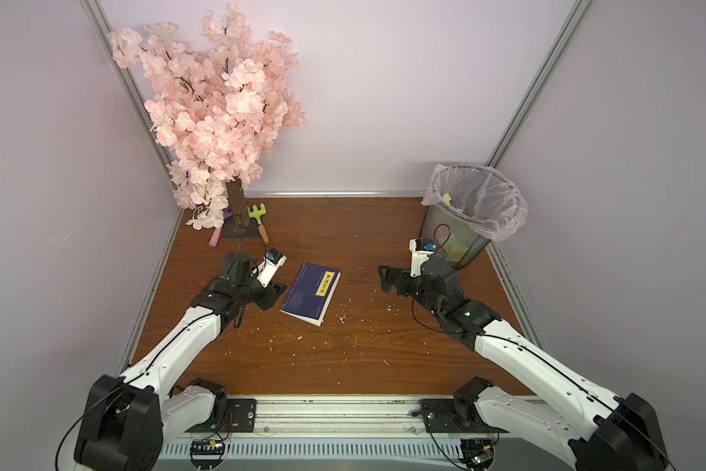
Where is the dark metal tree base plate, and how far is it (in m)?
(233, 227), 1.131 m
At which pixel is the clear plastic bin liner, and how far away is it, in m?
(488, 202), 0.936 m
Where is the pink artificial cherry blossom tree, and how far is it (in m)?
(224, 103), 0.631 m
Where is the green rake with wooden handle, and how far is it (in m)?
(256, 212), 1.160 m
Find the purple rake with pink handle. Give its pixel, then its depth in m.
(214, 240), 1.075 m
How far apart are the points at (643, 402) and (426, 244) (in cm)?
39.2
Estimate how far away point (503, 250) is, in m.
1.106
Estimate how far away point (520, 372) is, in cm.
49.2
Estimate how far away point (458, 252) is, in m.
0.925
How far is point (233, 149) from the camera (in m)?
0.685
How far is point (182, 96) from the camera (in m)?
0.775
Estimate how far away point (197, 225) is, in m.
0.773
